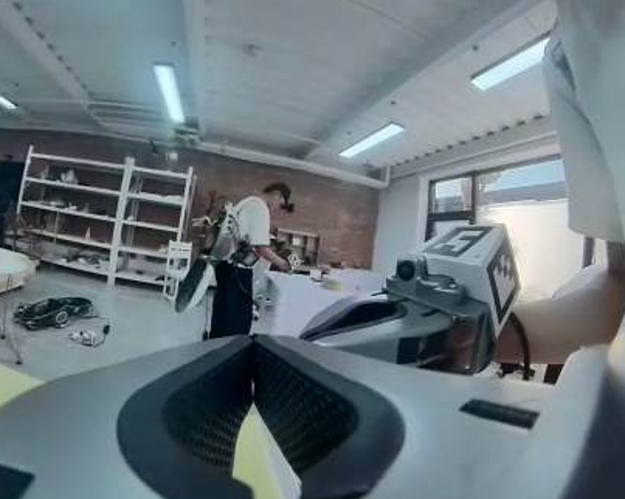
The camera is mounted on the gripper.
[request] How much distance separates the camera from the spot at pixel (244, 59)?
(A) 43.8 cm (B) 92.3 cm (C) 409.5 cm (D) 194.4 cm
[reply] (D)
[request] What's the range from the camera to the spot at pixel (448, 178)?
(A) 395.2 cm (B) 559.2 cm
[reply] (A)
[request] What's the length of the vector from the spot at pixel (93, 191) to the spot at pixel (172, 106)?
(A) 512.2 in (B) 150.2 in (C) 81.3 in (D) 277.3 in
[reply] (C)
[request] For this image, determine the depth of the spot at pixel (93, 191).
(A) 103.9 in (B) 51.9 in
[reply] (A)
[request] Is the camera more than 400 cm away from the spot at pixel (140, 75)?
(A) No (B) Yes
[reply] (A)
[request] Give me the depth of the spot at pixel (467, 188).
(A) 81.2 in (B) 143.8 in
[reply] (B)
